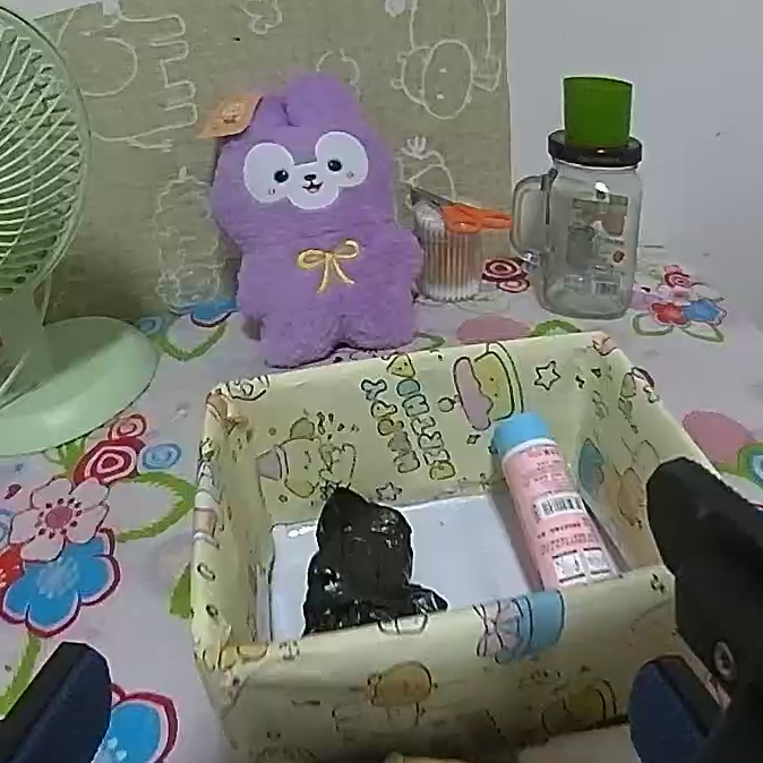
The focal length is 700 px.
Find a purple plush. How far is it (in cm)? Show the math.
Position in the image: (303, 187)
Endpoints: (232, 242), (393, 199)
Size in pixels = sqrt((393 - 232)^2 + (242 - 199)^2) = 167 px
True size: about 12.3 cm
Depth = focal length * true size / size in pixels = 700 * 12.3 / 167 = 51.6 cm
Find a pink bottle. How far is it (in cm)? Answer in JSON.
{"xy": [562, 539], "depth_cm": 29.8}
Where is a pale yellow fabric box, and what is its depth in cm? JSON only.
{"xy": [530, 667], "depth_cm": 21.9}
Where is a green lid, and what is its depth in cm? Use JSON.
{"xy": [599, 104], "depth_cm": 43.3}
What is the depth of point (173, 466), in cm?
43.2
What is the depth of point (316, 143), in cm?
47.8
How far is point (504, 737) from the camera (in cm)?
25.7
